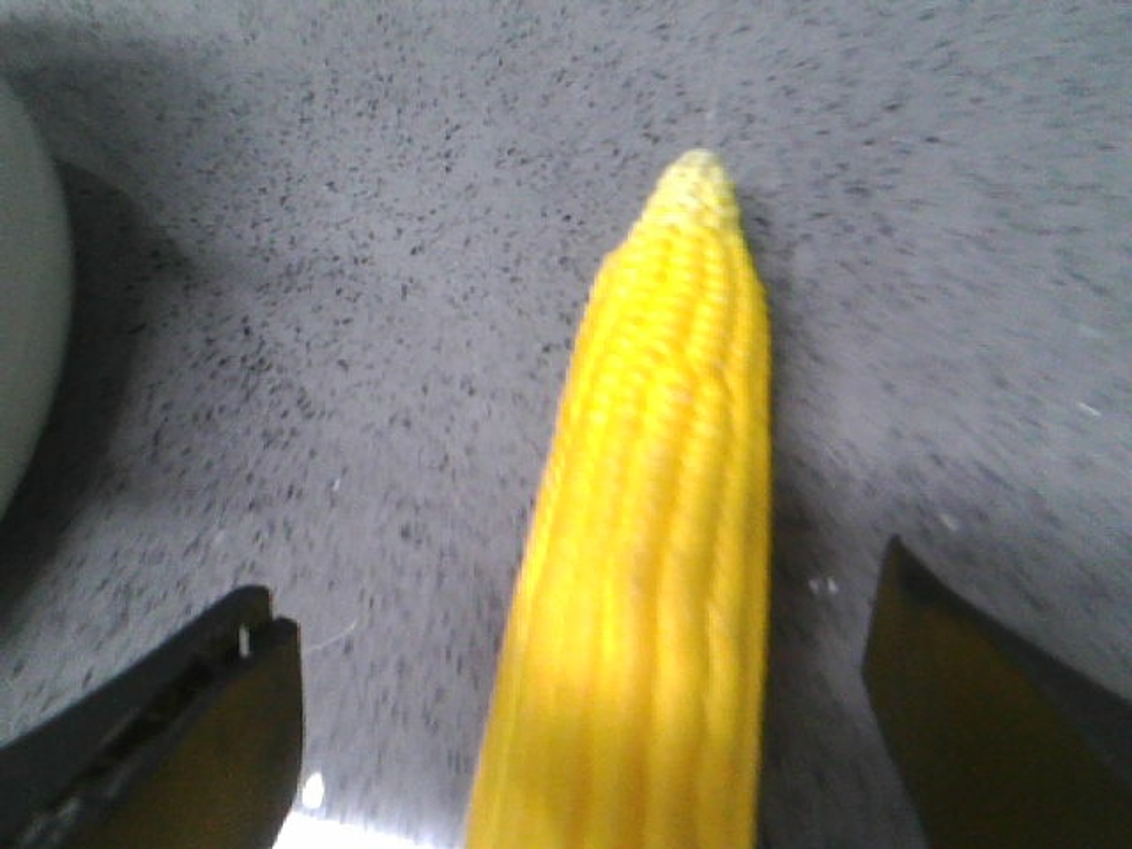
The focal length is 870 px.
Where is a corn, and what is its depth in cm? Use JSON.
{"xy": [623, 741], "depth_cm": 14.7}
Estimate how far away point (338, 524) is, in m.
0.22
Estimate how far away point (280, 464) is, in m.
0.23
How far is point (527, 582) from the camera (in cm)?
16.9
